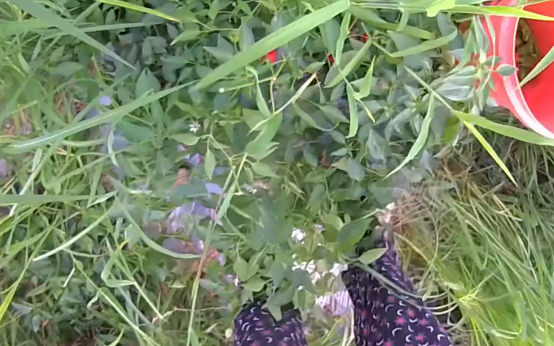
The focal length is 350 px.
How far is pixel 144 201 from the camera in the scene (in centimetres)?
64.1

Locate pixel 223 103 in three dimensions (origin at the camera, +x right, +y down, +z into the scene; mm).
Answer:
(-88, -115, 567)

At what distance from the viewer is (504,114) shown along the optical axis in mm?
790

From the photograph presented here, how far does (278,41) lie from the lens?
1.027 feet

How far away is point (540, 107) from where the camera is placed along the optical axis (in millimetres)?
702

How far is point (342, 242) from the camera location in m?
0.502

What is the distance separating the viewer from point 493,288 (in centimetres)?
63.0

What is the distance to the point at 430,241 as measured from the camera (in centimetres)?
70.9

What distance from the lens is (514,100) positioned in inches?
19.54

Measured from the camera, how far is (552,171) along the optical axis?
0.730 metres
